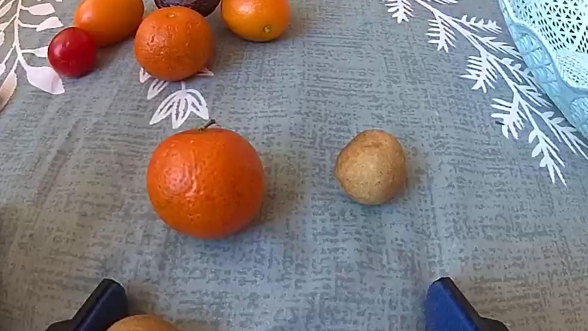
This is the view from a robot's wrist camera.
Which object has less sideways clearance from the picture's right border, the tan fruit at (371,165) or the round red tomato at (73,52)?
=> The tan fruit
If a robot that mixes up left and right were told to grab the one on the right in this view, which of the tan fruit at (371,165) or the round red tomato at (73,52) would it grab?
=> The round red tomato
